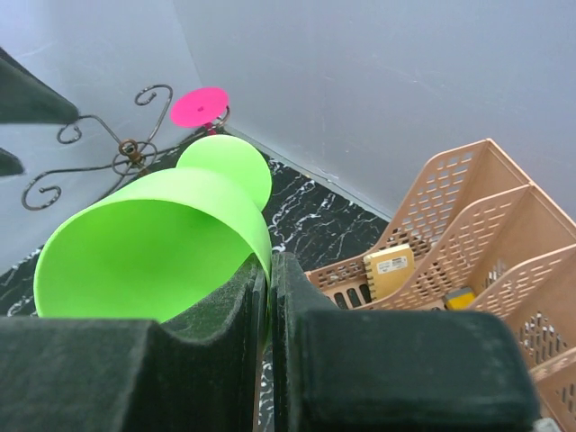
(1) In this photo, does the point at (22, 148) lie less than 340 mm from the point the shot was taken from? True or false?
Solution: false
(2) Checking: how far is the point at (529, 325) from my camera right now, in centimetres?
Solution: 45.9 cm
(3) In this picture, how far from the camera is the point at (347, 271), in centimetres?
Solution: 59.7 cm
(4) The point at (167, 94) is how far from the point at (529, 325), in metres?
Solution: 0.870 m
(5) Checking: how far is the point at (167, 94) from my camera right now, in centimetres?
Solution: 87.6 cm
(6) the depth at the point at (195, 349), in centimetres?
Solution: 4.3 cm
